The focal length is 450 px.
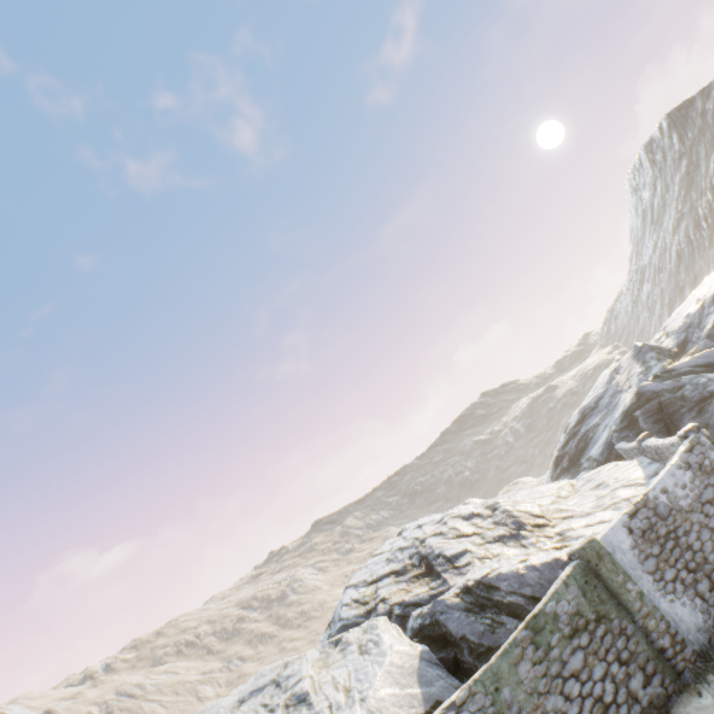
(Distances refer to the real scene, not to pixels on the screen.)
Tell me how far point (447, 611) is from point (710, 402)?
1647 centimetres

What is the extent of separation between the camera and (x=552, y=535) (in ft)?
58.5

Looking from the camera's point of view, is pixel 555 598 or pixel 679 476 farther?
pixel 679 476

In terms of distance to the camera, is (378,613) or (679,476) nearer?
(679,476)

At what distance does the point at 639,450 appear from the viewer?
799 inches

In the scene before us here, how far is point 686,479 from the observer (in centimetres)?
1264

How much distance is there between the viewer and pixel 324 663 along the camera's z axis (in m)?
13.7

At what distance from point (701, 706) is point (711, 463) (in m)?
6.57

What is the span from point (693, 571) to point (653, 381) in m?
15.1

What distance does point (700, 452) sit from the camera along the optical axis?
13.2 meters

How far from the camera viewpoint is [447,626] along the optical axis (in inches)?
514

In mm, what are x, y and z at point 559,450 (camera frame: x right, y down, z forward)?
(15323, 6979, 33774)

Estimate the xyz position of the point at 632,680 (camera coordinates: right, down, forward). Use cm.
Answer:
(591, 689, 979)

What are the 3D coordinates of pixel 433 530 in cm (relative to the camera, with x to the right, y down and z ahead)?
(385, 849, 2272)

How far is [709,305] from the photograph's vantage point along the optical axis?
99.4ft

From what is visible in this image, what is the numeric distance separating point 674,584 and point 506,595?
419 centimetres

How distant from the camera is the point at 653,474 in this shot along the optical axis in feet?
59.4

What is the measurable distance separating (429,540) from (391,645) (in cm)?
824

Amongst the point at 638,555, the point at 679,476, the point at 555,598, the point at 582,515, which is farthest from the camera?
the point at 582,515

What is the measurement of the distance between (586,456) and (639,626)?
823 inches

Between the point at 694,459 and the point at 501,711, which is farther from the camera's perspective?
the point at 694,459

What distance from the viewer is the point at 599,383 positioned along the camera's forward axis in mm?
33202

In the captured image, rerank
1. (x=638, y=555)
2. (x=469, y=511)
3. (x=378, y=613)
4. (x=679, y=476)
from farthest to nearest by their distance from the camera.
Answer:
(x=469, y=511), (x=378, y=613), (x=679, y=476), (x=638, y=555)
